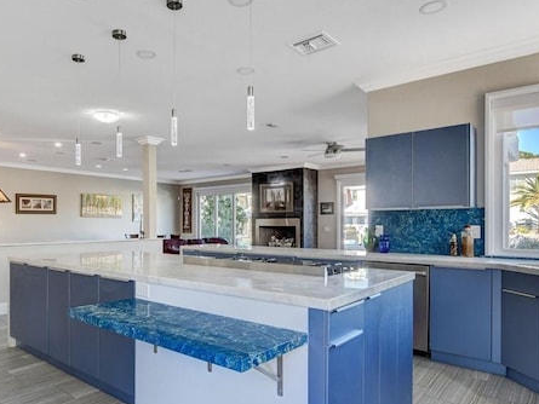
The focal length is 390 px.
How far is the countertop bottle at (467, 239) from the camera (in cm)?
349.2
